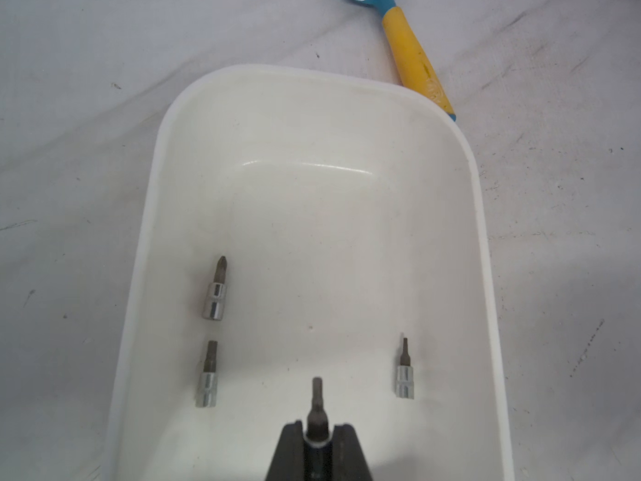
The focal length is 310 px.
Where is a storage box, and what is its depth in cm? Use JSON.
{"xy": [483, 262], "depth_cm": 15.6}
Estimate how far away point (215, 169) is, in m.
0.199
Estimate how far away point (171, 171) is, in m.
0.151
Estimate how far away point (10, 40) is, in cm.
21.6
